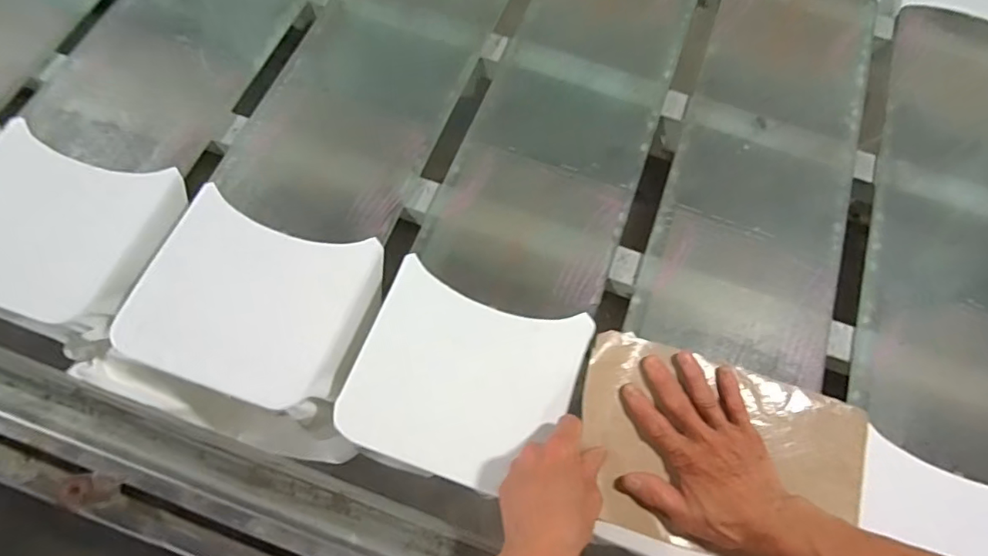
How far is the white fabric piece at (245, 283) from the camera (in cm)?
52.1
